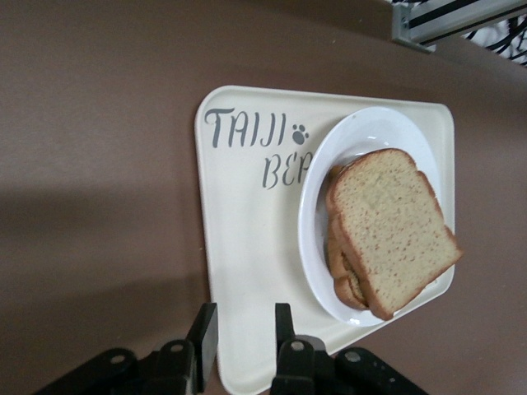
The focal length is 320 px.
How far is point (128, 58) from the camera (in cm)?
21.9
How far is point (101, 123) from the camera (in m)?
0.212
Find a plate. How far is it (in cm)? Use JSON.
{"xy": [374, 127], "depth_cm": 32.3}
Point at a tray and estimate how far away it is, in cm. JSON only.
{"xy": [258, 135], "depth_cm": 28.0}
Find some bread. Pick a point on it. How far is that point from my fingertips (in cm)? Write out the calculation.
Where the fingertips would meet: pixel (246, 321), depth ≈ 16.4 cm
Bread: pixel (394, 238), depth ≈ 29.8 cm
Forward = object depth − fingertip depth = 29.8 − 16.4 = 13.4 cm
Right of the fingertips ≈ 13.0 cm
Down from the fingertips ≈ -2.8 cm
Distance = √(forward² + right² + down²) = √(13.4² + 13.0² + (-2.8)²) = 18.9 cm
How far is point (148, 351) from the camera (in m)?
0.237
